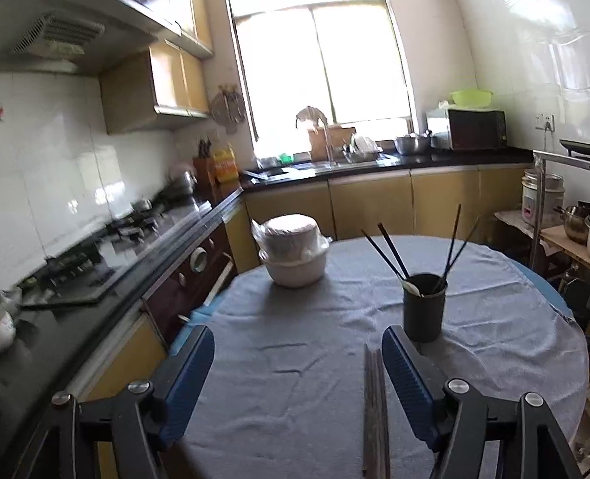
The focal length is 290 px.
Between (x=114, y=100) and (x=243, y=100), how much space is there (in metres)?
0.909

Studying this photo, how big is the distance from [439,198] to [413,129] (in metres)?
0.755

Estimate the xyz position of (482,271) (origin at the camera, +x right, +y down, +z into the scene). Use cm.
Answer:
(47.5, 7.4, 60.7)

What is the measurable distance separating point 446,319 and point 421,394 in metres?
0.501

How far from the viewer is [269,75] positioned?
5.757ft

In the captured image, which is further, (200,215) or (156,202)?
(156,202)

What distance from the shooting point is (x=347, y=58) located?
66.15 inches

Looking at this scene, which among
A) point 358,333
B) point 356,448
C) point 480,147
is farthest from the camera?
point 480,147

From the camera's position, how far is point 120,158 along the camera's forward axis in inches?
48.75

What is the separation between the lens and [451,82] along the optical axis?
1599 millimetres

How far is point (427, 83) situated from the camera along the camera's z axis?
1.635 metres

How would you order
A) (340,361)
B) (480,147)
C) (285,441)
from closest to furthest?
(285,441), (340,361), (480,147)

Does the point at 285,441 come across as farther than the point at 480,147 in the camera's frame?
No

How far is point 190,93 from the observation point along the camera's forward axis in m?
1.457

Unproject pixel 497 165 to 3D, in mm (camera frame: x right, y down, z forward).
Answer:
(1118, -427, 1248)

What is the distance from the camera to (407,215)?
4.553ft

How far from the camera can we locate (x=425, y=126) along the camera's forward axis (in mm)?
1744

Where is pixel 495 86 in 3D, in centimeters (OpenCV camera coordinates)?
(134.1, -106.2, 136.3)

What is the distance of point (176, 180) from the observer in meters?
1.522

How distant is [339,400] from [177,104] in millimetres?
1488

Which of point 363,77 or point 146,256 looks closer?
point 146,256

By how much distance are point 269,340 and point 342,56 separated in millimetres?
1907

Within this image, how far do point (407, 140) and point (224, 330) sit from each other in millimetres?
1564
